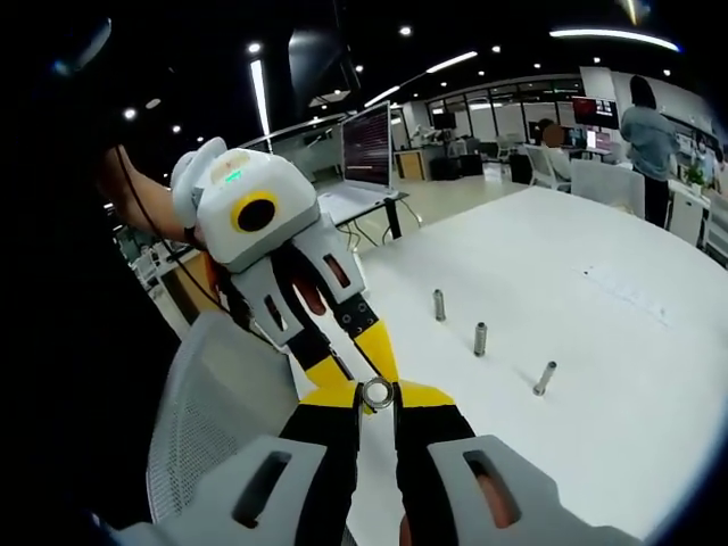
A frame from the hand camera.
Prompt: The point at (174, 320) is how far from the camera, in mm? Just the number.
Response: 2087

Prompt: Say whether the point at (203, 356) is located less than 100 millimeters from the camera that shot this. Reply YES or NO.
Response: NO

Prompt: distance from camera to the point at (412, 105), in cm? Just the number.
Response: 509.1

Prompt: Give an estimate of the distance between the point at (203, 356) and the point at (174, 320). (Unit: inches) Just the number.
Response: 111.6

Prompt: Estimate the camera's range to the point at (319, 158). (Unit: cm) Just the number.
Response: 556.4

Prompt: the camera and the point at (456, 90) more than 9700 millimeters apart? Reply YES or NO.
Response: NO

